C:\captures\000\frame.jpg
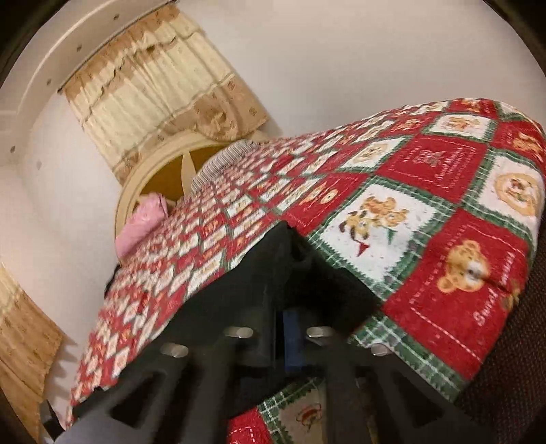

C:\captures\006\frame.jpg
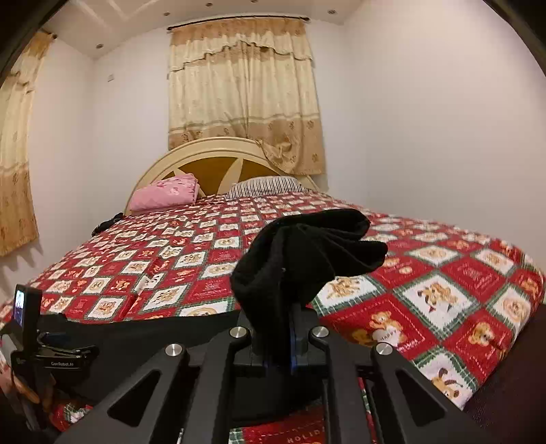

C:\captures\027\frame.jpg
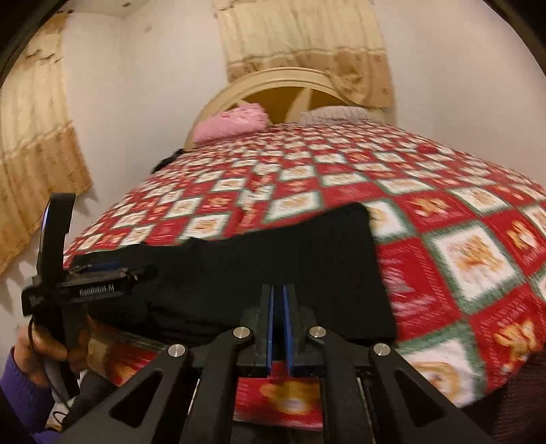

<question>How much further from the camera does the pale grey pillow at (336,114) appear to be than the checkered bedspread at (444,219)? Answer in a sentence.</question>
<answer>The distance from the camera to the pale grey pillow at (336,114) exceeds that to the checkered bedspread at (444,219) by 1164 mm.</answer>
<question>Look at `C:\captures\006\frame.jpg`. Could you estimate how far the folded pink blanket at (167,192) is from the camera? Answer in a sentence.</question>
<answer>The z-distance from the camera to the folded pink blanket at (167,192) is 1453 mm.</answer>
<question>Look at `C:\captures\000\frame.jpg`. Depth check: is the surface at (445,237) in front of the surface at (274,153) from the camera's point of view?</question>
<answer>Yes</answer>
